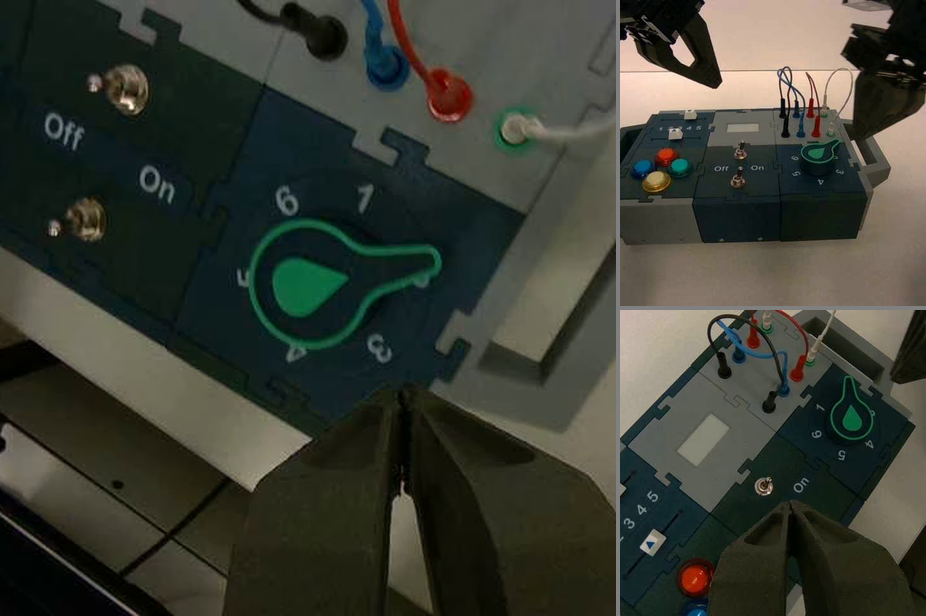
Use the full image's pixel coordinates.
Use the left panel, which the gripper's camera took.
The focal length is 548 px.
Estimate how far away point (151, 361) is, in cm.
33.3
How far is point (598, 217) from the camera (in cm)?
24.9
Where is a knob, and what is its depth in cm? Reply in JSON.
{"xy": [322, 287], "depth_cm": 17.8}
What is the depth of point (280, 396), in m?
0.21
